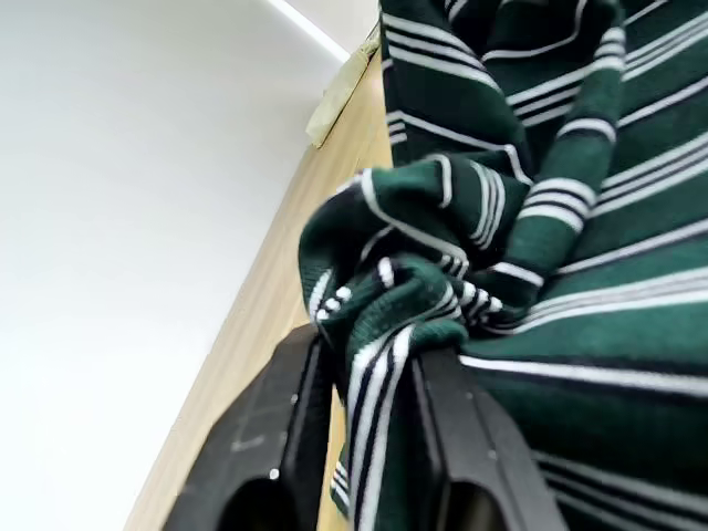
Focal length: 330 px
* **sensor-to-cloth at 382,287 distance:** 0.074 metres
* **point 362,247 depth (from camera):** 0.083 metres
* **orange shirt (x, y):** orange shirt not found
